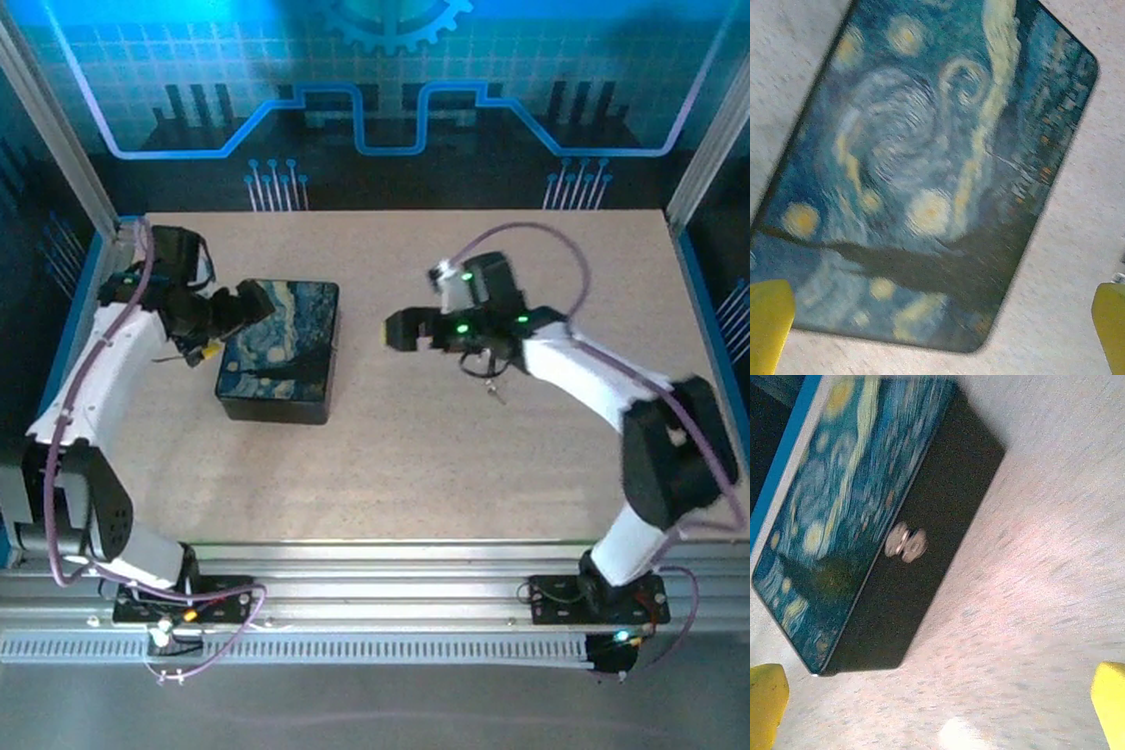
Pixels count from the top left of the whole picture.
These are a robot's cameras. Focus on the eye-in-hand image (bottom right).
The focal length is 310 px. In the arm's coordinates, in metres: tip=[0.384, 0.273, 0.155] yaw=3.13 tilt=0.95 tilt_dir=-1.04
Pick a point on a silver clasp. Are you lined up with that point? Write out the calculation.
Silver clasp: at (905, 543)
Going straight down, the gripper lands at: (1065, 669)
Gap right in the picture ≈ -0.085 m
Gap up in the picture ≈ 0.090 m
Picture right, in the arm's axes = (cos(yaw), sin(yaw)) = (cos(3.13), sin(3.13)) = (-1.000, 0.012)
Picture up, in the arm's axes = (-sin(yaw), cos(yaw)) = (-0.012, -1.000)
Move = gap right * picture right + gap up * picture up = -0.085 * (-1.000, 0.012) + 0.090 * (-0.012, -1.000) = (0.084, -0.091) m
New position = tip + move = (0.384, 0.273) + (0.084, -0.091) = (0.468, 0.182) m
Length of the move = sqrt(0.084^2 + (-0.091)^2) = 0.124 m
Lined up (within 0.02 m)? 0.124 >= 0.02, so no
